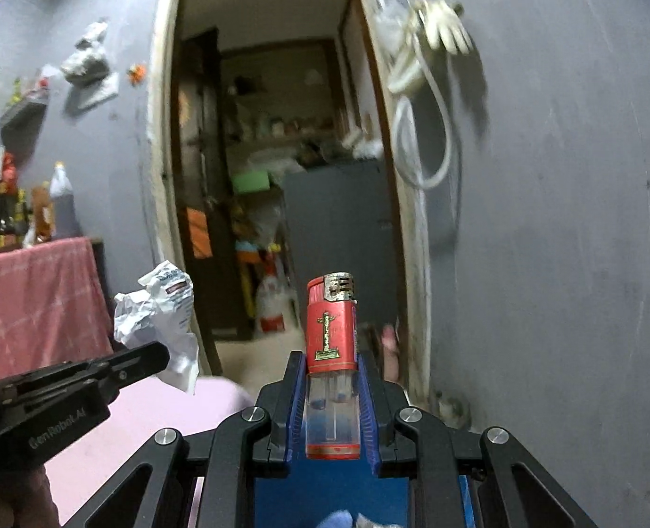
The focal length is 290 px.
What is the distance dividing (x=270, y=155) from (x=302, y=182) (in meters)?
0.981

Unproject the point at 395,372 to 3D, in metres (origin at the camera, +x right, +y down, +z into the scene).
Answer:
(0.272, 0.414, 1.041)

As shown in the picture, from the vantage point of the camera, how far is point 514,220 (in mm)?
522

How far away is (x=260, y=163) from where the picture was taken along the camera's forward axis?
6.341 ft

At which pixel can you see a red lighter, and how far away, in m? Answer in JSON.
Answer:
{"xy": [333, 347], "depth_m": 0.113}

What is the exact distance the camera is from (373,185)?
1.168 meters

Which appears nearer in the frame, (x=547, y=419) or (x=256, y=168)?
(x=547, y=419)

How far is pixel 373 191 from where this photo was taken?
3.846ft

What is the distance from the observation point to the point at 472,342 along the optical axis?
2.467 feet

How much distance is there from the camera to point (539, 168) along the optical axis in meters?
0.411

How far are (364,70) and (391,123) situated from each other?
3.209 ft

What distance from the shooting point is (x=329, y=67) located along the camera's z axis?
1822 millimetres

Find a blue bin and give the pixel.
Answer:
(283,502)

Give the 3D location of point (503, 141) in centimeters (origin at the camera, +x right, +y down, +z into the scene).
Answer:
(38.4, -27.3, 50.0)

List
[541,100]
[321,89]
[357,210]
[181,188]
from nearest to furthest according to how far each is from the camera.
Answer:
[541,100], [181,188], [357,210], [321,89]

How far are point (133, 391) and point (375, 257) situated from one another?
3.383ft

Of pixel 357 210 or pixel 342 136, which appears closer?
pixel 357 210

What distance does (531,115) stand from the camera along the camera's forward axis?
38.9 centimetres

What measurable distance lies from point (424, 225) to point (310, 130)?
1.498 metres
